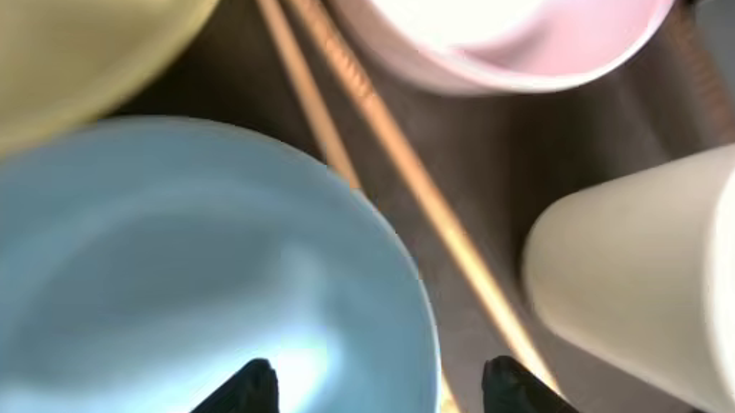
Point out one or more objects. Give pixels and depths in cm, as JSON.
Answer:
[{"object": "light-blue bowl", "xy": [129, 303], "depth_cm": 13.3}]

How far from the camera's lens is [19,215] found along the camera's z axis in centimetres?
11.5

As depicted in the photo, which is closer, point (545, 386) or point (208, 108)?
point (545, 386)

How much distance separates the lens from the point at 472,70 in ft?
0.420

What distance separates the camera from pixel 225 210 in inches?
5.25

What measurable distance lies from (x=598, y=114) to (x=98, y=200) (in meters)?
0.180

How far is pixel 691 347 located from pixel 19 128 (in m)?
0.172

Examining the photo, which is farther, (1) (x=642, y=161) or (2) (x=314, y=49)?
(1) (x=642, y=161)

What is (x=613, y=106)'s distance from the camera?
0.190m

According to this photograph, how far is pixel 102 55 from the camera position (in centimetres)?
13.4

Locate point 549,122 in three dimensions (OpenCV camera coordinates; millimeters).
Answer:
(71, -33, 180)

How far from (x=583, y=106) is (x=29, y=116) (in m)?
0.188

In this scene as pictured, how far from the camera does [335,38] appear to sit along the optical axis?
0.155 meters

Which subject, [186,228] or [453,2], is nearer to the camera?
[186,228]

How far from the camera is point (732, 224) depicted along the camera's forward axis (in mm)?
91

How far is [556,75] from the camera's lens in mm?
133

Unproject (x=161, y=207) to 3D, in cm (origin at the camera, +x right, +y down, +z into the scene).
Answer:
(-5.7, 0.0, 13.0)

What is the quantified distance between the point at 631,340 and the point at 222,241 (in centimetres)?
11.5
